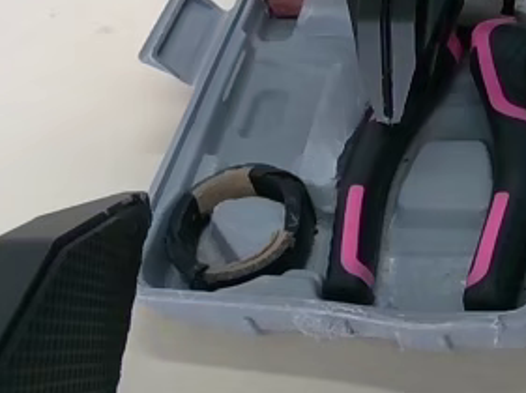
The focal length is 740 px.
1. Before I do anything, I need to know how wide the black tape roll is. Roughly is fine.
It measures about 45 mm.
